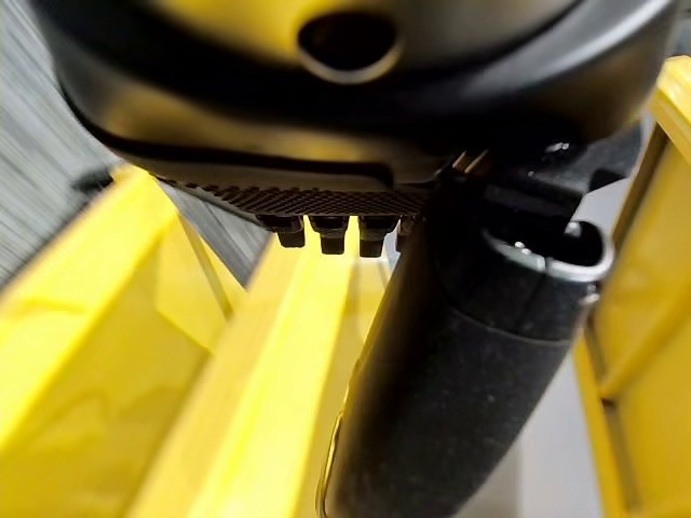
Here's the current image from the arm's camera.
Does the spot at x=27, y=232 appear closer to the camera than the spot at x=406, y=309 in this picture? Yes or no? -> No
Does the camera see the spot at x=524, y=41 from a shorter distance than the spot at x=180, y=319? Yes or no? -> Yes
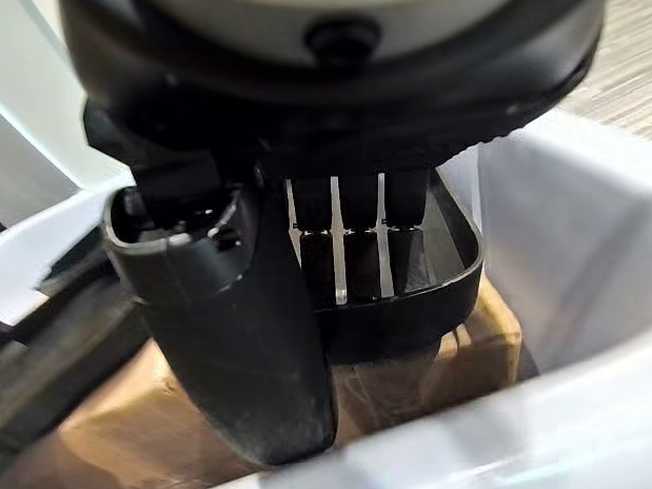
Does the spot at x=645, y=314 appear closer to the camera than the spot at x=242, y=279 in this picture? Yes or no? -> No
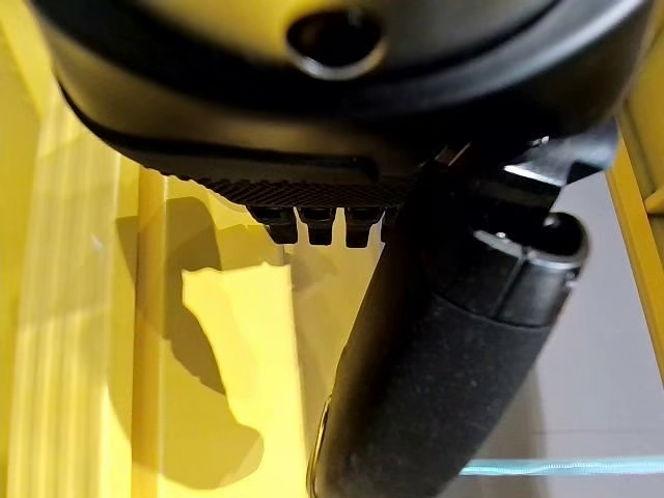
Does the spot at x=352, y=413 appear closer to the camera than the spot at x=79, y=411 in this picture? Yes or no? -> Yes
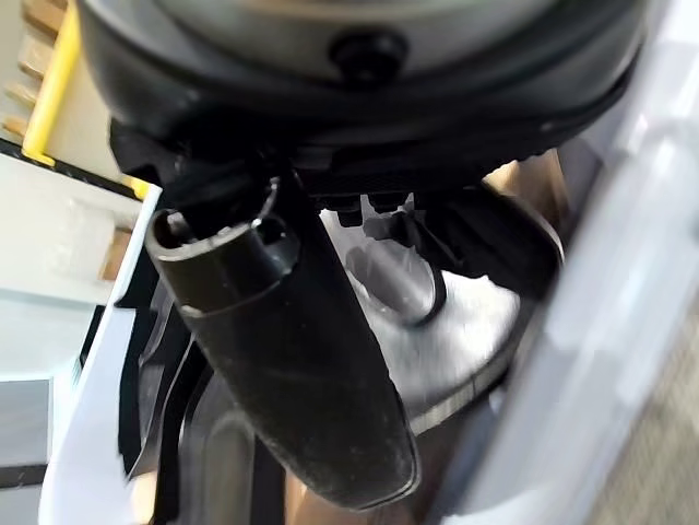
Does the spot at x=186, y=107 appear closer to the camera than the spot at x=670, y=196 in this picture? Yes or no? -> Yes
